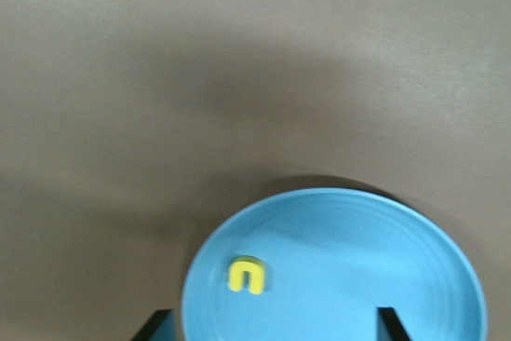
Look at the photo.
side offset from the jaws to the plate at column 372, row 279: 6.1 centimetres to the right.
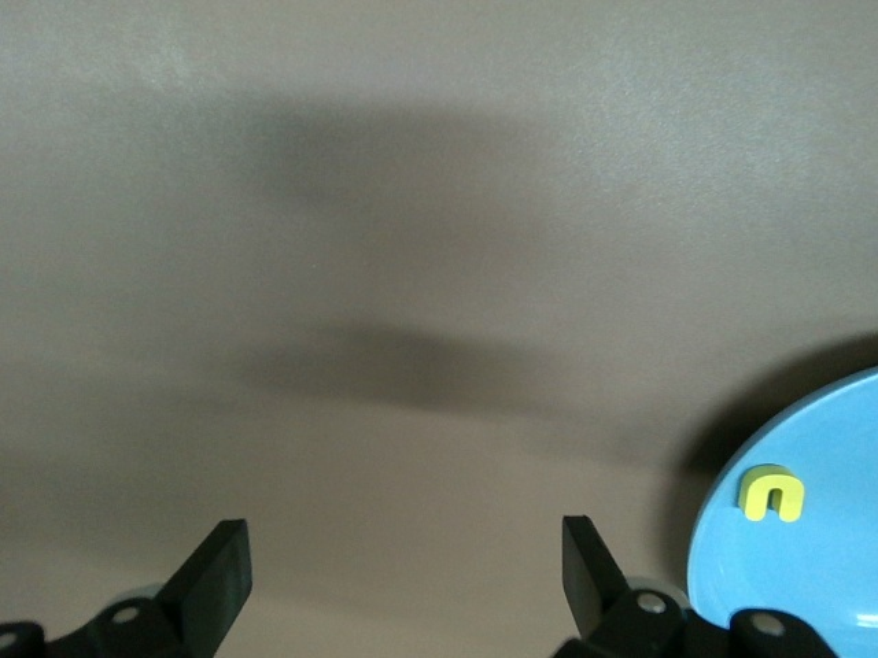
side offset from the jaws to the blue plate at column 825, row 576: 19.2 centimetres to the right.
